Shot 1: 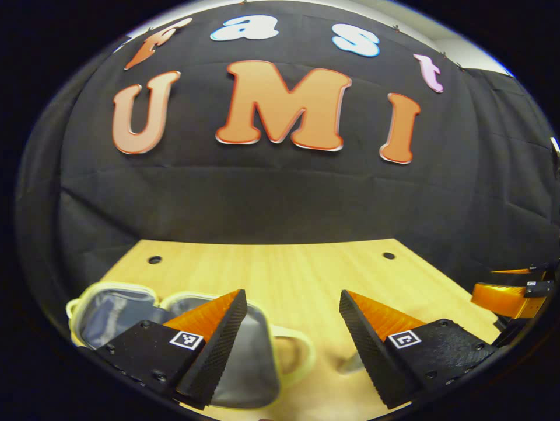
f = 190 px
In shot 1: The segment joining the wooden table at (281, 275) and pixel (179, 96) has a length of 70.8 centimetres.
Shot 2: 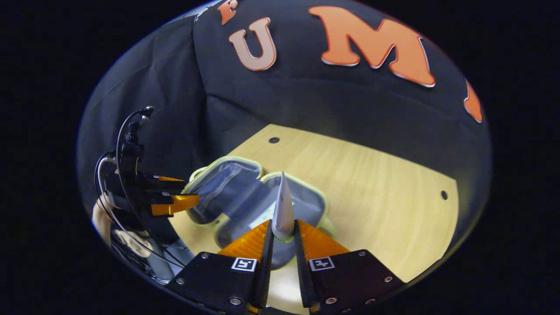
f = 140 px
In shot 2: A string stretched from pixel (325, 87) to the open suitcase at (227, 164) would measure 48.6 centimetres.
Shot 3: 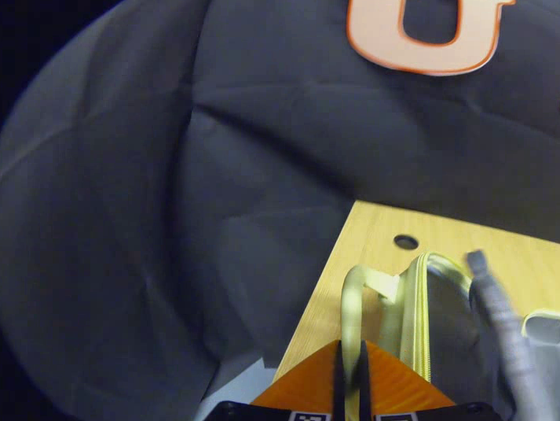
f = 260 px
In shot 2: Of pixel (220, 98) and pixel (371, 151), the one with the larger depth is pixel (220, 98).
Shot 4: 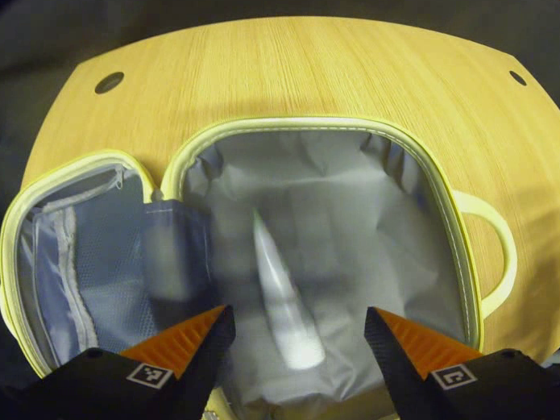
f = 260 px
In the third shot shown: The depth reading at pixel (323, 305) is 37.0 centimetres.
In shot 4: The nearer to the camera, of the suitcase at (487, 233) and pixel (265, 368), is pixel (265, 368).
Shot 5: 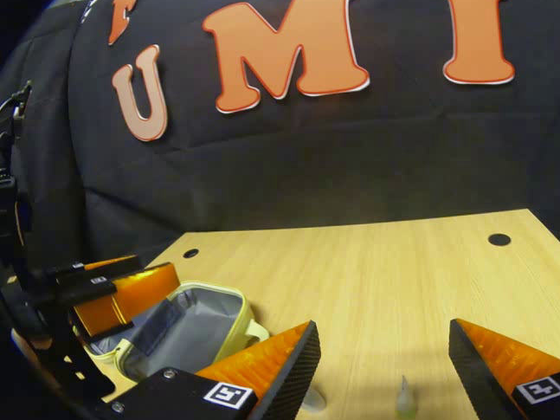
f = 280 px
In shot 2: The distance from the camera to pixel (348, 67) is 32.3 centimetres.
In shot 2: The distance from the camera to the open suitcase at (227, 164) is 49.1 centimetres.
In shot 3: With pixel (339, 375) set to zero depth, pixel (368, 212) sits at 53.2 centimetres.
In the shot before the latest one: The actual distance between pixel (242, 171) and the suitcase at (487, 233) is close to 30.1 centimetres.
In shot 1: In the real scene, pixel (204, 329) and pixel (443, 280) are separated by 72.6 centimetres, point to point.
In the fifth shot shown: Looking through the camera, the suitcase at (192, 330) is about 48.2 centimetres away.
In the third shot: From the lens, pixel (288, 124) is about 58.5 centimetres away.
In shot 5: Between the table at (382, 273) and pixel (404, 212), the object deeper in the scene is pixel (404, 212).
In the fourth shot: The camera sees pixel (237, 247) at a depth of 23.0 centimetres.
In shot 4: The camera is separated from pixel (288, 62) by 32.3 centimetres.
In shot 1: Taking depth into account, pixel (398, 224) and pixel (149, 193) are 101.7 centimetres apart.
